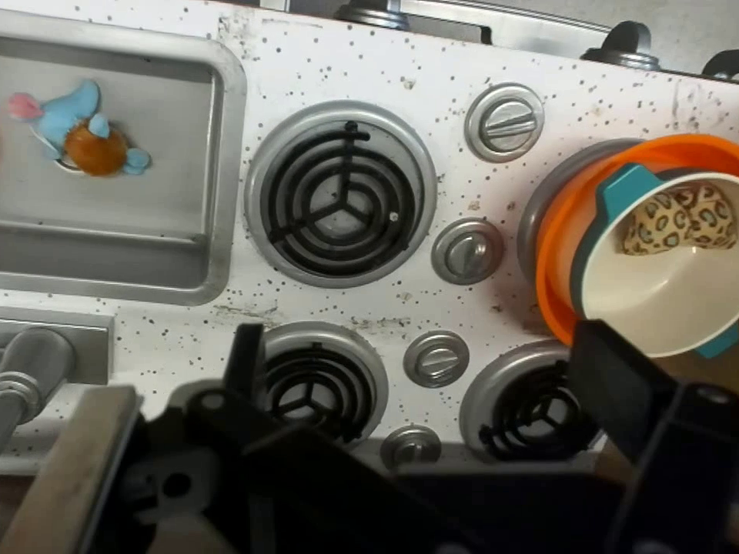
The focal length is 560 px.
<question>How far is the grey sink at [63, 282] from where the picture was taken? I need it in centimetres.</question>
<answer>41.1 centimetres.</answer>
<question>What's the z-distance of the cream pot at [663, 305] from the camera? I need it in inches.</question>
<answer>Maybe 16.4 inches.</answer>
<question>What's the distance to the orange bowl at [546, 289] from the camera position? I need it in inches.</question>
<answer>It's 15.2 inches away.</answer>
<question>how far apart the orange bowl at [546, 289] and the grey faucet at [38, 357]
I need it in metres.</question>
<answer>That's roughly 0.356 metres.</answer>
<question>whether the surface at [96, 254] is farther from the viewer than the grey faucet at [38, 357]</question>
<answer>yes</answer>
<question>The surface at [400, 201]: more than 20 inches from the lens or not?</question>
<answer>no</answer>
